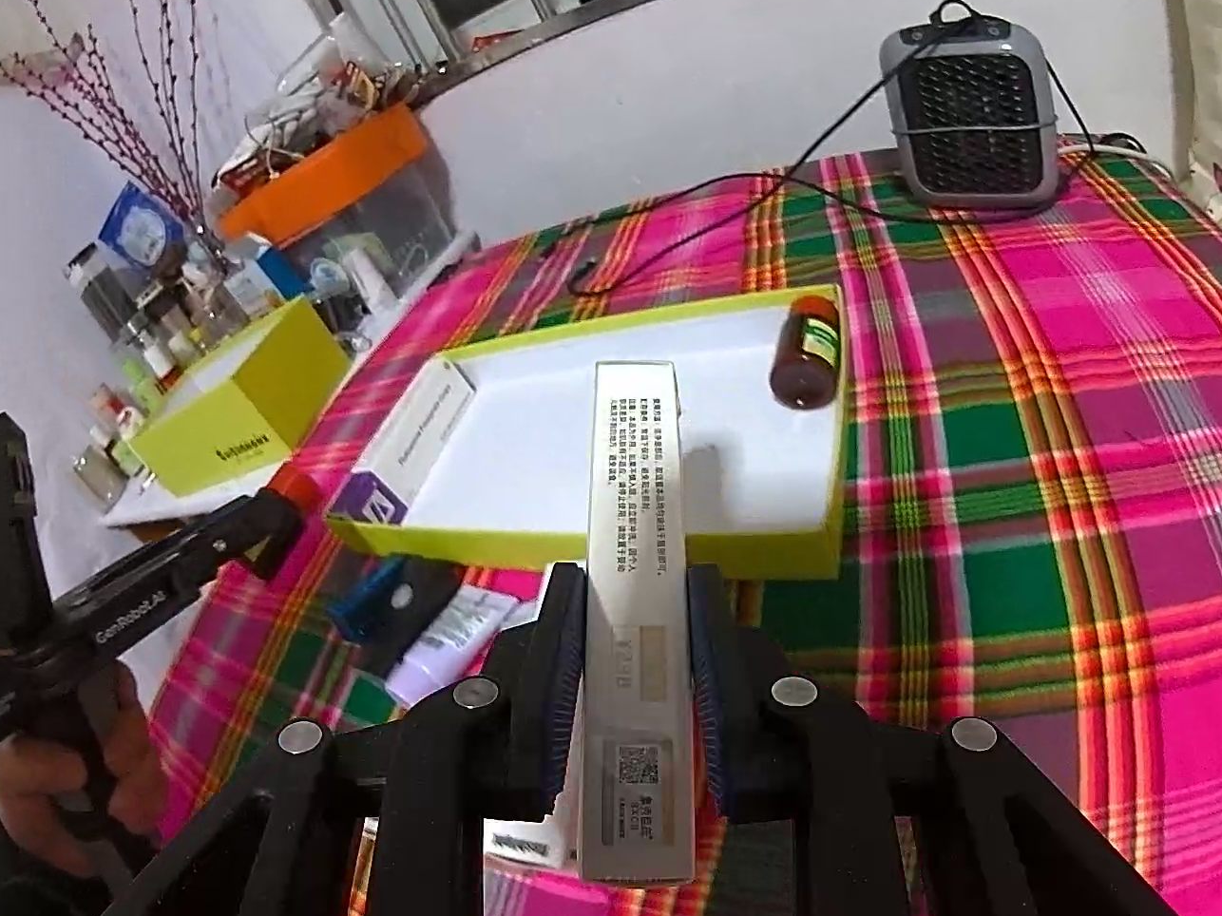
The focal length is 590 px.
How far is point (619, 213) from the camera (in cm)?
57.4
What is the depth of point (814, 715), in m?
0.074
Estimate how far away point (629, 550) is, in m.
0.125
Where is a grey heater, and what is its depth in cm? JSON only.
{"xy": [970, 88], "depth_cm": 28.6}
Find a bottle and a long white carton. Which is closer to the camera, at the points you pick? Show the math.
Bottle: at (807, 363), depth ≈ 25.1 cm
Long white carton: at (638, 706), depth ≈ 10.4 cm
Compare the depths: 10.4 < 25.1
Closer: long white carton
